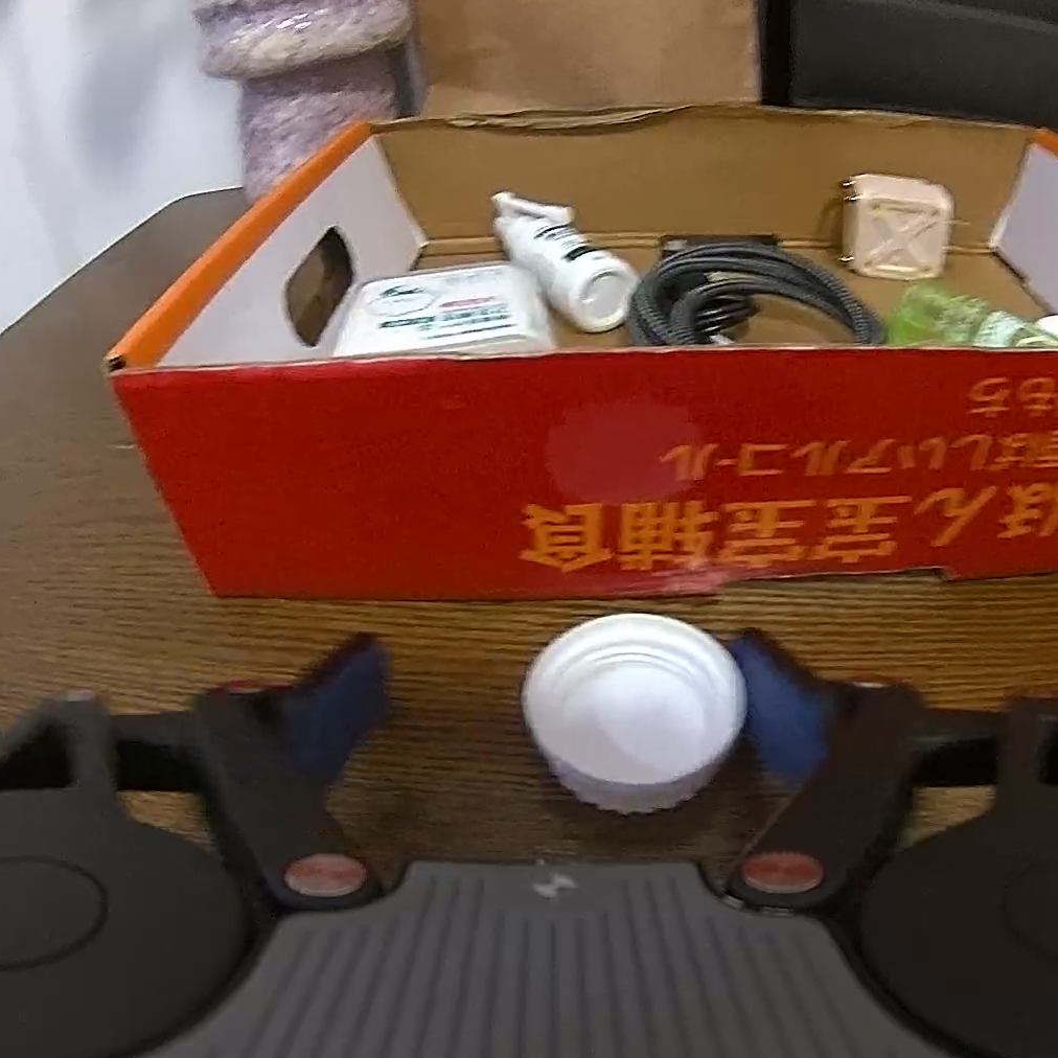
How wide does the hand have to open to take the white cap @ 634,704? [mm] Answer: 40 millimetres
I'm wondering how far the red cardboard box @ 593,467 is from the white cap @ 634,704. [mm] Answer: 46 millimetres
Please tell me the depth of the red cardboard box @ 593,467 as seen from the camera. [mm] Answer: 153 millimetres
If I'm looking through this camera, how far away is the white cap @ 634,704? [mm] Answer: 139 millimetres
